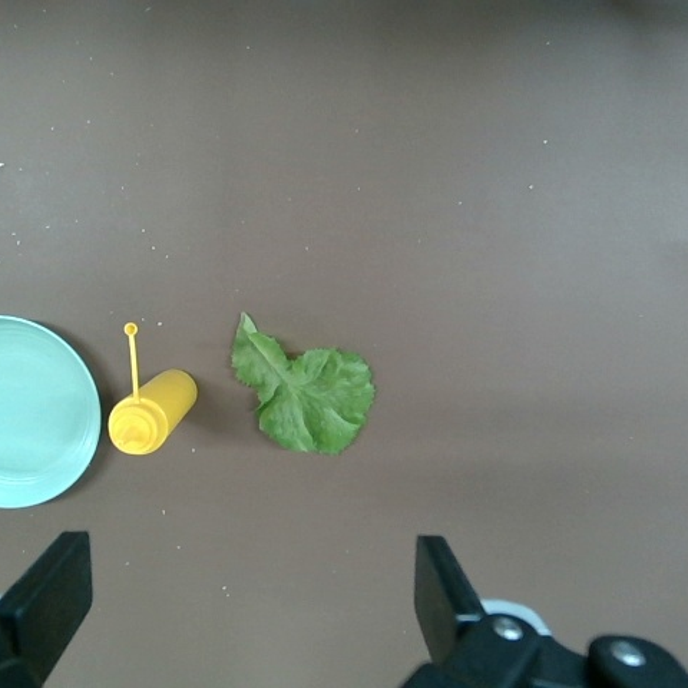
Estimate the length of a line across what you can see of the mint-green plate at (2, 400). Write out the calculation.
Real span ≈ 19.8 cm
Edges: (2, 316), (2, 506)
Apparent span = 506 − 316 = 190 px
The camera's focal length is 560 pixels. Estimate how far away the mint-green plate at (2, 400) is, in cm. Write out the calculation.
Depth = focal length × real span ÷ apparent span = 560 × 19.8 ÷ 190 = 58.4 cm
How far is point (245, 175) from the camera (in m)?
0.552
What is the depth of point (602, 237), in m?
0.559
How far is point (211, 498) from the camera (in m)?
0.591
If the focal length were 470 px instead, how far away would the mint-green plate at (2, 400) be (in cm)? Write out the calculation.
Depth = focal length × real span ÷ apparent span = 470 × 19.8 ÷ 190 = 49.0 cm
